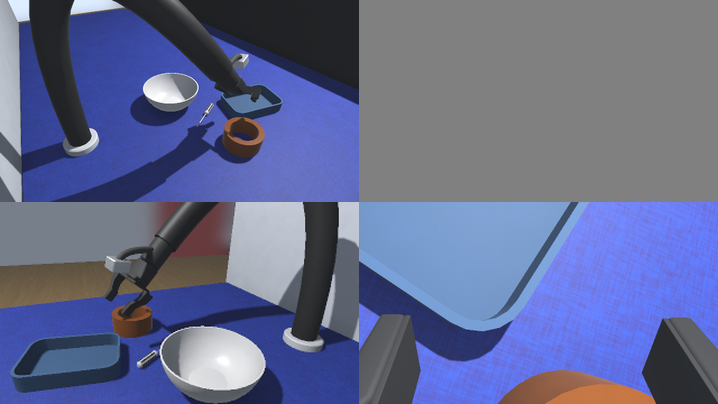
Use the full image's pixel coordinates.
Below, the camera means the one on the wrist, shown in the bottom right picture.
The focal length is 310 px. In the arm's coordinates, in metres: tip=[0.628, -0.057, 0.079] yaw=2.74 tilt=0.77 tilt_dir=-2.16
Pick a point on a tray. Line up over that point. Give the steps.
Tray: pixel (458, 206)
Where the gripper would land if lowered straight down: (485, 335)
Error right in the picture ~ -0.019 m
Error up in the picture ~ 0.078 m
Picture right, in the arm's axes = (cos(yaw), sin(yaw)) = (cos(2.74), sin(2.74)) = (-0.920, 0.391)
Picture up, in the arm's axes = (-sin(yaw), cos(yaw)) = (-0.391, -0.920)
Move = error right * picture right + error up * picture up = -0.019 * (-0.920, 0.391) + 0.078 * (-0.391, -0.920) = (-0.013, -0.079) m
New position = tip + move = (0.628, -0.057) + (-0.013, -0.079) = (0.615, -0.136) m
Distance to move = sqrt((-0.013)**2 + (-0.079)**2) = 0.080 m
Lined up before the move (within 0.02 m)? 0.080 >= 0.02, so no
